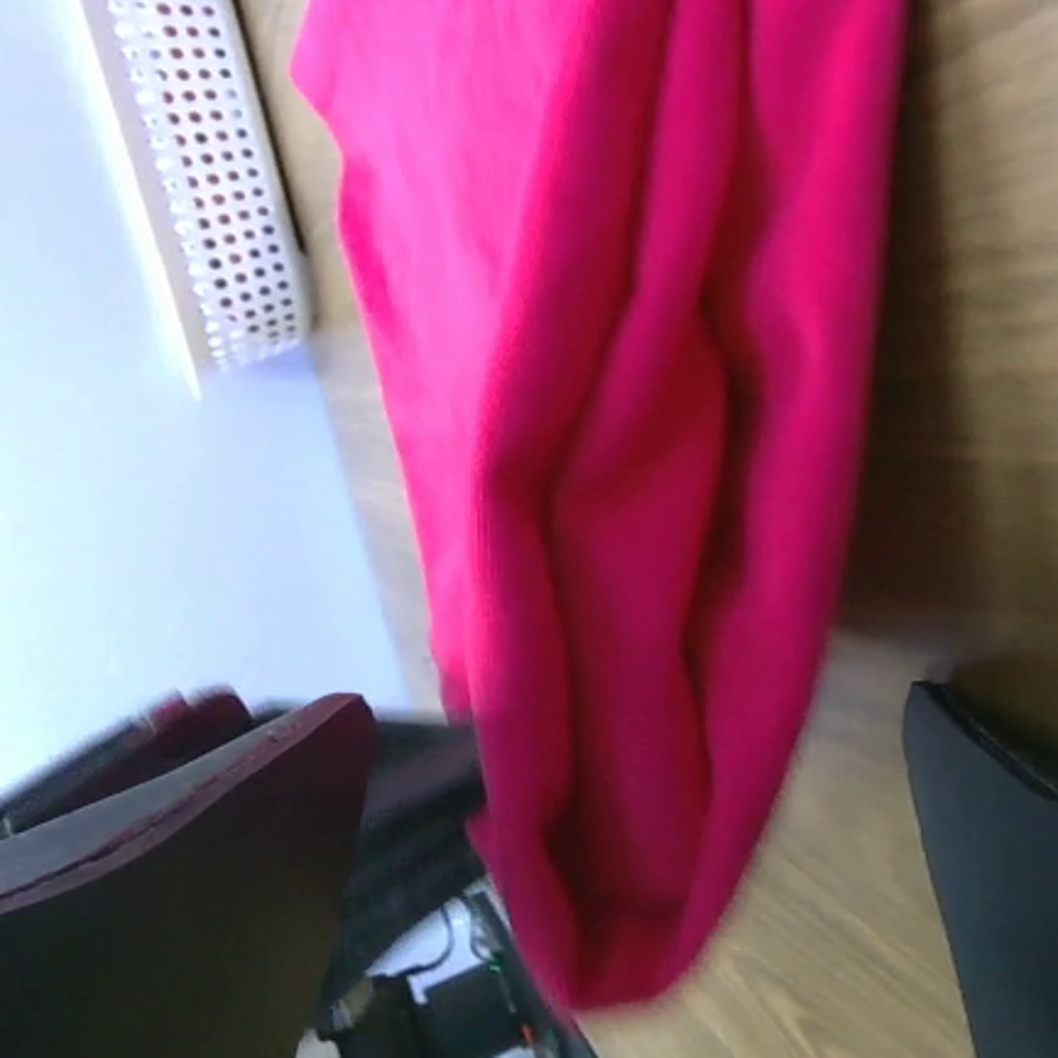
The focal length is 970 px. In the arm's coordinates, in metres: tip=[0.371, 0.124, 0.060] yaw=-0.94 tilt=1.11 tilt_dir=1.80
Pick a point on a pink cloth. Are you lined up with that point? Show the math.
Pink cloth: at (613, 192)
Going straight down, the gripper lands at: (809, 653)
Offset right in the picture ≈ 0.003 m
Offset up in the picture ≈ 0.075 m
Picture right, in the arm's axes = (cos(yaw), sin(yaw)) = (cos(-0.94), sin(-0.94)) = (0.590, -0.808)
Picture up, in the arm's axes = (-sin(yaw), cos(yaw)) = (0.808, 0.590)
Move = offset right * picture right + offset up * picture up = 0.003 * (0.590, -0.808) + 0.075 * (0.808, 0.590) = (0.062, 0.042) m
New position = tip + move = (0.371, 0.124) + (0.062, 0.042) = (0.433, 0.166) m
Distance to move = sqrt(0.062^2 + 0.042^2) = 0.075 m
Lined up (within 0.02 m)? 0.075 >= 0.02, so no
